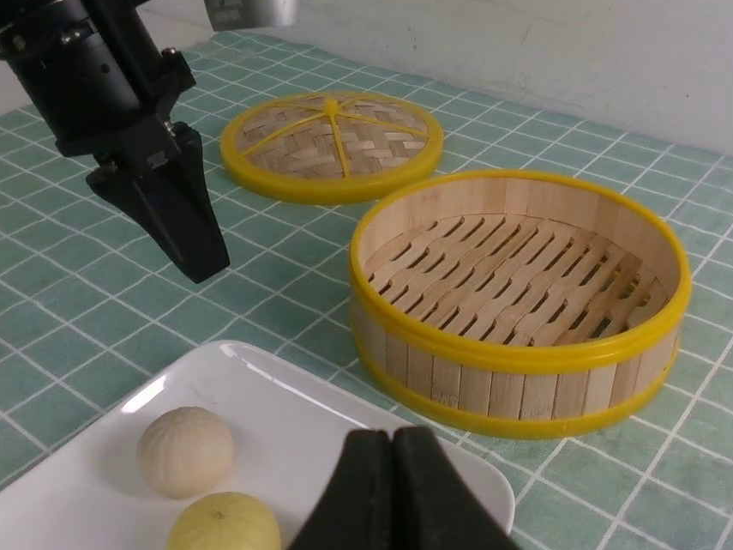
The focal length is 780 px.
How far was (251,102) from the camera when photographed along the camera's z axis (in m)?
0.951

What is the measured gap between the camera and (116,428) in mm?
477

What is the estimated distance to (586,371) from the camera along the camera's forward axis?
44.9 cm

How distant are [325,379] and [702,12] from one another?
51.3 cm

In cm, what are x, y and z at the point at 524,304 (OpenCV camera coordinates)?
(10.9, 2.0, 53.7)

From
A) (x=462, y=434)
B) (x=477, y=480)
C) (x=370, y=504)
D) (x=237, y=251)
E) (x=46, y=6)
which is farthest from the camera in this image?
(x=237, y=251)

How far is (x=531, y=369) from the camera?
443 mm

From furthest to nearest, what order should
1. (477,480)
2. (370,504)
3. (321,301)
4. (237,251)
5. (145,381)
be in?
(237,251)
(321,301)
(145,381)
(477,480)
(370,504)

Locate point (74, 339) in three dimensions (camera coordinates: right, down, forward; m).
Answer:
(-0.222, 0.049, 0.590)

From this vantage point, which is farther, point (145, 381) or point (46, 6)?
point (145, 381)

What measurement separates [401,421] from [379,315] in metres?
0.068

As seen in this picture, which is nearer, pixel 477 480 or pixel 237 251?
pixel 477 480

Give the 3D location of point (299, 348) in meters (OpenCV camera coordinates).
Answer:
(-0.049, 0.054, 0.564)

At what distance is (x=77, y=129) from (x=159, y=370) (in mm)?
236

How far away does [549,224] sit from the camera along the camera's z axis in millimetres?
617

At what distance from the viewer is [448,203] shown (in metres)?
0.624

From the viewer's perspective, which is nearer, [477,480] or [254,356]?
[477,480]

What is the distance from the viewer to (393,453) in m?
0.104

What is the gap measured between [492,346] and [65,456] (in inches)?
10.10

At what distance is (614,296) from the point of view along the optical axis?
52.8cm

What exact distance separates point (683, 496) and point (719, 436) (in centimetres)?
5.9

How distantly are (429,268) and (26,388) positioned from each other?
301 millimetres

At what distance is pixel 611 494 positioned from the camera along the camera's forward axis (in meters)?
0.440
